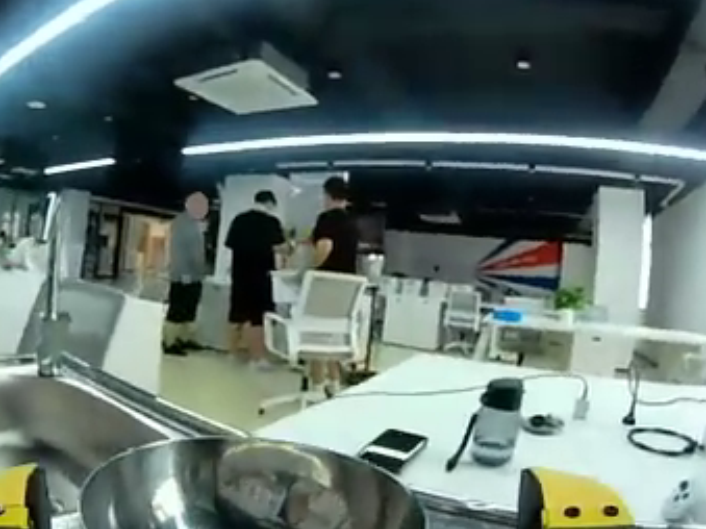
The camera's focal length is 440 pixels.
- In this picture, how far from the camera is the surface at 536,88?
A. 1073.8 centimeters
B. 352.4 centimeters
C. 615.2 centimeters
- B.
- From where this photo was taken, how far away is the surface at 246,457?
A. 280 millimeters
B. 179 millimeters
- A.
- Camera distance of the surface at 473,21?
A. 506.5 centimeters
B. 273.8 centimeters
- B.
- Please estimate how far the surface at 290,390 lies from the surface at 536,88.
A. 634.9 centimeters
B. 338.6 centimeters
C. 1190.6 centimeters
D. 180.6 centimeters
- B.
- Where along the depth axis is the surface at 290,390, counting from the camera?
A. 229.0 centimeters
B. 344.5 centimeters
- B.
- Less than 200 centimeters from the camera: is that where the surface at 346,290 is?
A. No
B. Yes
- A.
